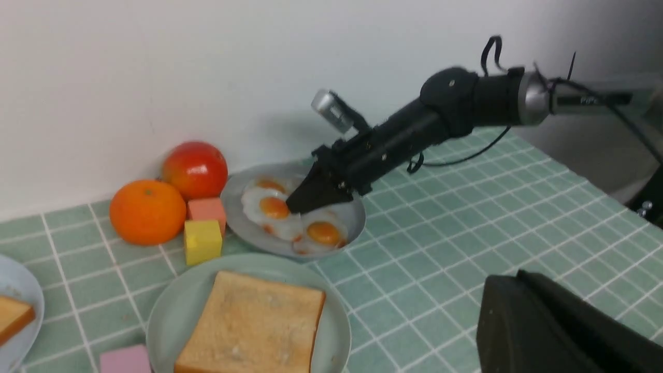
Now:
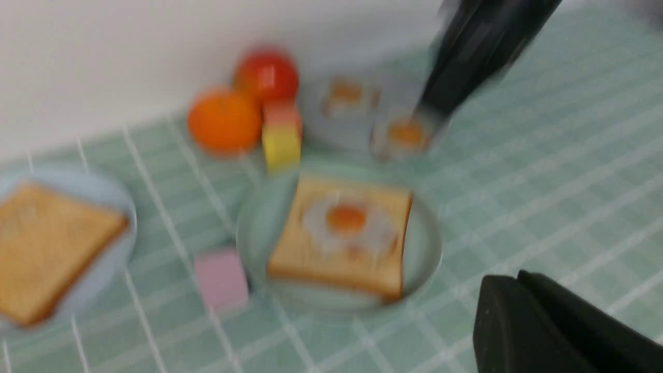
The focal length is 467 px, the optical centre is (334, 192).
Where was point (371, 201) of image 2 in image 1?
[285, 298]
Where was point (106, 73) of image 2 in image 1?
[30, 163]
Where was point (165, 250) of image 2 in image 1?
[69, 347]
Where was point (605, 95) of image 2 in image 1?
[499, 204]
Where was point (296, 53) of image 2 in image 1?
[224, 152]
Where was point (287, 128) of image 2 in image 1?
[210, 222]
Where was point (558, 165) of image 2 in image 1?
[458, 266]
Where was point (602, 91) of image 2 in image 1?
[497, 200]
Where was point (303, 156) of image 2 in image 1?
[224, 250]
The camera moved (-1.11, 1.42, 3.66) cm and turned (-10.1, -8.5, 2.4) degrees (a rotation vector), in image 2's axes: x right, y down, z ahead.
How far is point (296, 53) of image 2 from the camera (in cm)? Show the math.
Match in image 1: (224, 152)
Lens distortion: small
With the camera's turn undone = (224, 152) rotated by (10.1, 8.5, -2.4) degrees = (290, 72)
Shift in y = 72 - 53 = 19 px
Pixels from centre = 72 - 192 = -120 px
Depth = (focal length · move down - pixels from centre · move ahead) / shift = (467 · 1.42 - (-120) · 3.66) / 19 = (663.14 - (-439.2)) / 19 = 1102.34 / 19 = 58.0 cm
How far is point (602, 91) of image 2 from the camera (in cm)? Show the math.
Match in image 1: (497, 200)
Lens distortion: small
With the camera's turn undone = (497, 200) rotated by (10.1, 8.5, -2.4) degrees = (581, 106)
Shift in x = 581 - 602 = -21 px
Pixels from centre = 581 - 334 = 247 px
Depth = (focal length · move right - pixels from centre · move ahead) / shift = (467 · (-1.11) - 247 · 3.66) / (-21) = (-518.37 - 904.02) / (-21) = -1422.39 / (-21) = 67.7 cm
